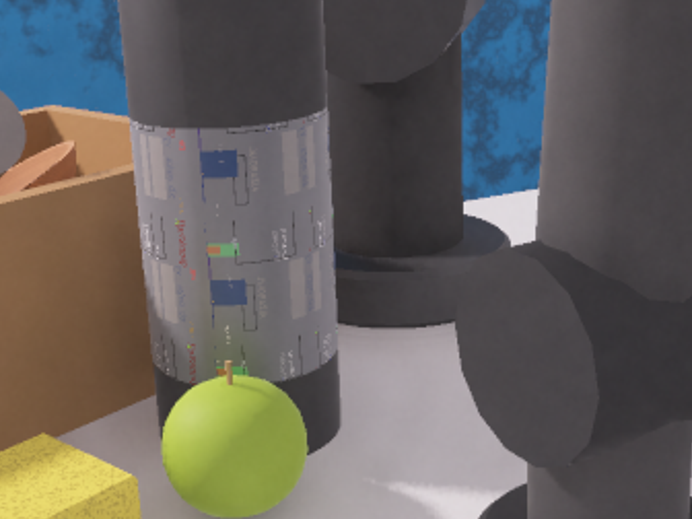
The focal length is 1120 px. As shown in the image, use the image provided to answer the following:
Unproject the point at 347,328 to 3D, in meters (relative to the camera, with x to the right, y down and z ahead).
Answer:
(0.000, 0.041, 0.659)

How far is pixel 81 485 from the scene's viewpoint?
0.410m

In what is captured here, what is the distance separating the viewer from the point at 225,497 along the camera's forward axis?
439 mm

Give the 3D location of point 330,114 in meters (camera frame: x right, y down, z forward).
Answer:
(-0.009, -0.087, 0.668)

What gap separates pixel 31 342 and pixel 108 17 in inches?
23.95

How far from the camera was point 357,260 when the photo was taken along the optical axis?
668 mm

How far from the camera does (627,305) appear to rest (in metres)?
0.320

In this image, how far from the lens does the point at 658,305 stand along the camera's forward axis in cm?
32.5

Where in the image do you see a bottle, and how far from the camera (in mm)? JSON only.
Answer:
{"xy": [229, 99], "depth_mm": 451}

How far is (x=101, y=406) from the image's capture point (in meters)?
0.555

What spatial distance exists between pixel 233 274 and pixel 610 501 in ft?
0.631

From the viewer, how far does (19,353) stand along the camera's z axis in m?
0.513

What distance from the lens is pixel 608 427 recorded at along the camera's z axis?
321 mm
